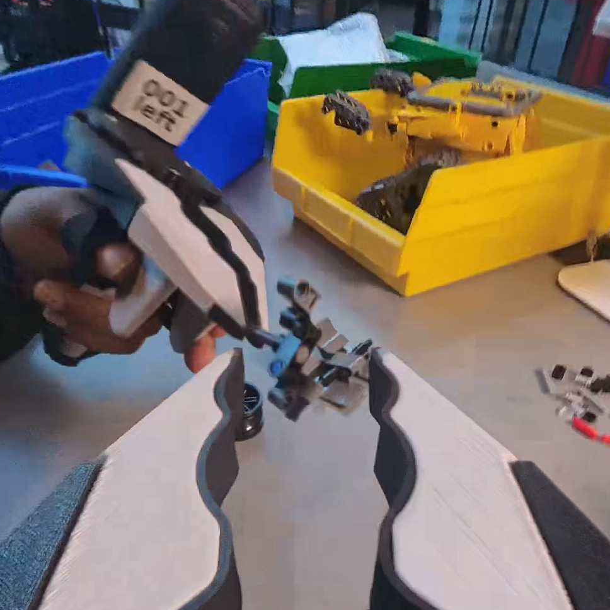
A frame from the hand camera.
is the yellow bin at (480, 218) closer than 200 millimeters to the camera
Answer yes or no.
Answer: No
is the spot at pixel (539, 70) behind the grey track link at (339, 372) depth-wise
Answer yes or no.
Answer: Yes
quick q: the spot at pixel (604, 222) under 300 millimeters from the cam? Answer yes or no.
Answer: No
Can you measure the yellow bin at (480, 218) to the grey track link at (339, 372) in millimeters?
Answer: 178 millimeters
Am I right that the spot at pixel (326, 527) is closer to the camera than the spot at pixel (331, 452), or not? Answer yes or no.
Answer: Yes
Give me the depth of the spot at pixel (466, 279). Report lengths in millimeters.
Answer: 449 millimeters
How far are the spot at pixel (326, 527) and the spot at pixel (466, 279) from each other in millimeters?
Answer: 282 millimeters
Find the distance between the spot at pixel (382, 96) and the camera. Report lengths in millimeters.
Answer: 560 millimeters
